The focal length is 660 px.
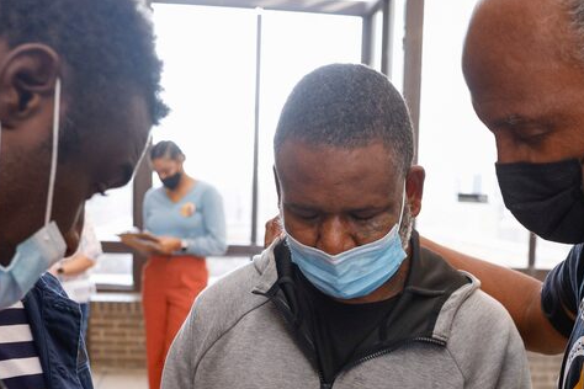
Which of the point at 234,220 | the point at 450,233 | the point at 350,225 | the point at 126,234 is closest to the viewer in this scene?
the point at 350,225

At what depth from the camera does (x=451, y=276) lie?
1286 millimetres

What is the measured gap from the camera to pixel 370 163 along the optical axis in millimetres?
1231

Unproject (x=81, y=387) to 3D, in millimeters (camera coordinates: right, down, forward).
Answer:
(-469, 431, 1446)

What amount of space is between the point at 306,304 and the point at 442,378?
0.95 ft

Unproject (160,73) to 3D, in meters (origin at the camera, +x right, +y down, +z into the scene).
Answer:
(-0.16, -0.15, 0.80)

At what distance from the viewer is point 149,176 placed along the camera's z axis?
5594mm

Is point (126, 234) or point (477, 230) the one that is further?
point (477, 230)

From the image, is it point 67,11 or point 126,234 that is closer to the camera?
point 67,11

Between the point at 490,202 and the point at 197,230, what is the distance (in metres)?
2.13

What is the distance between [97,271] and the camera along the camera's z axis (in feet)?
20.1

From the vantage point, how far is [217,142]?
5501 millimetres

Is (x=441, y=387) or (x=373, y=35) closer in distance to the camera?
(x=441, y=387)

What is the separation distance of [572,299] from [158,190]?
3429mm

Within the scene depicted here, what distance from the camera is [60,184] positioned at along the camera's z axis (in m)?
0.73

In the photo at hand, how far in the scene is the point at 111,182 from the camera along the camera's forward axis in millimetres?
814

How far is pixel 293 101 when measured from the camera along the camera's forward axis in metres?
1.30

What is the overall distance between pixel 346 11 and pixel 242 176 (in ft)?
5.37

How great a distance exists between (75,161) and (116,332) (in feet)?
17.1

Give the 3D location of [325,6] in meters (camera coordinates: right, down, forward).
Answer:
(0.28, -1.55, 5.55)

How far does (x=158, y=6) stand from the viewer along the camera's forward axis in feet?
18.0

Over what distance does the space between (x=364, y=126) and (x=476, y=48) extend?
25 centimetres

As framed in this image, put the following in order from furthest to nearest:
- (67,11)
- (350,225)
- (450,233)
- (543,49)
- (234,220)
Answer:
(234,220)
(450,233)
(350,225)
(543,49)
(67,11)
